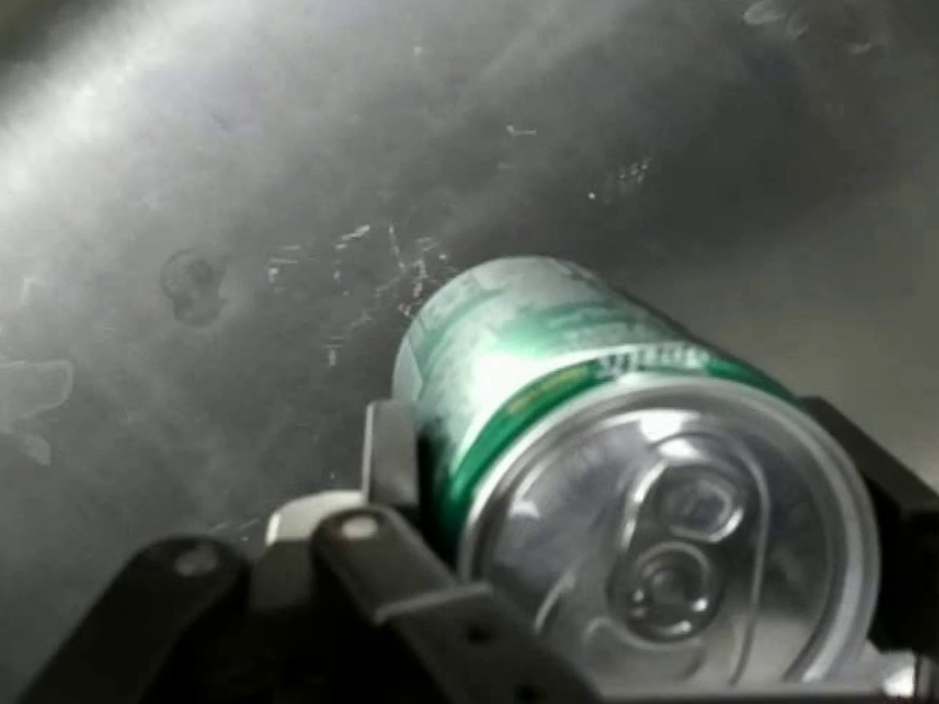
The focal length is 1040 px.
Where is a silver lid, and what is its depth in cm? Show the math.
Position in the image: (667, 529)
Opposite edges: (463, 541), (872, 520)
Size in pixels = √((872 - 463)² + (541 - 520)²) = 410 px
Real size ≈ 5.4 cm
Depth = focal length · real size / size in pixels = 1040 · 5.4 / 410 = 13.7 cm
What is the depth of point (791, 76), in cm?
32.4
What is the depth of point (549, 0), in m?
0.313
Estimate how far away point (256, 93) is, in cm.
31.2
